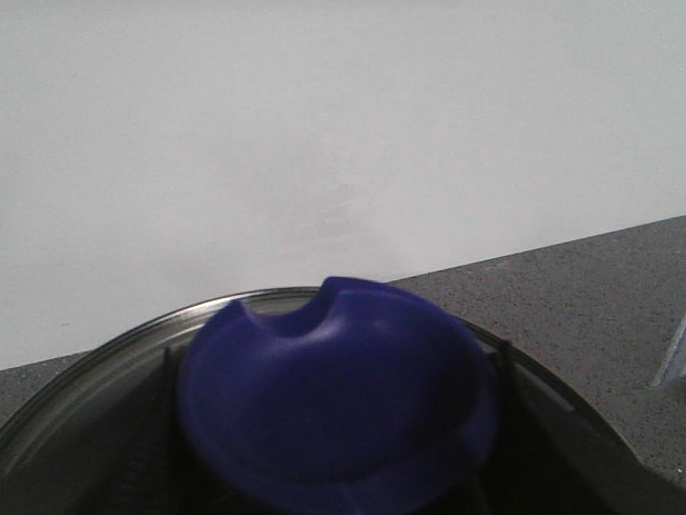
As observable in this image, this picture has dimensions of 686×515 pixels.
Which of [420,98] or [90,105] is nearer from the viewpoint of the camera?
[90,105]

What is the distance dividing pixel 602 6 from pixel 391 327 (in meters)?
0.381

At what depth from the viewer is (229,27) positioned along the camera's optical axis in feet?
1.017

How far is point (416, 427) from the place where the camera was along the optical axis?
4.30 inches

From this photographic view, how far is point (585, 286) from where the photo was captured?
46.3 cm

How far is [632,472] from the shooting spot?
74 mm

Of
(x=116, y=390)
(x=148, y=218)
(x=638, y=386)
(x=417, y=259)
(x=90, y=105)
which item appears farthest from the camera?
(x=417, y=259)

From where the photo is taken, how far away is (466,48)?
375 millimetres

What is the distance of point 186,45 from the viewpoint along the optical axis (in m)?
0.305

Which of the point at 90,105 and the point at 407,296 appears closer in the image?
the point at 407,296

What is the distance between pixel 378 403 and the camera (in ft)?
0.370

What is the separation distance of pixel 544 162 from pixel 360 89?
18.3cm

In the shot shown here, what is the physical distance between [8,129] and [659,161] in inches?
20.24

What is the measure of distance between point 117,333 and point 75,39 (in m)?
0.194

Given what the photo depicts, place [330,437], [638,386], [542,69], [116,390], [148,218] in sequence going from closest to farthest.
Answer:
[330,437] < [116,390] < [148,218] < [638,386] < [542,69]

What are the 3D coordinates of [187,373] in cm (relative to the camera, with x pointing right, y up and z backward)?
(-2.9, -2.2, -10.5)

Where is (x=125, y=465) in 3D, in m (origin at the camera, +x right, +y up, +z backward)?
(-0.030, -0.028, -0.077)

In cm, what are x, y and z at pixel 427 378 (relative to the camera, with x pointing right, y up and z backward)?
(1.8, -2.5, -11.5)

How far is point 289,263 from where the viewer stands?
40.5 centimetres

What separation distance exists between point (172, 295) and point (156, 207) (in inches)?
2.71

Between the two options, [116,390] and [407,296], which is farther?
[116,390]

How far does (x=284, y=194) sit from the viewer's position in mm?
374

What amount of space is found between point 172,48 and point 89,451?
275 mm
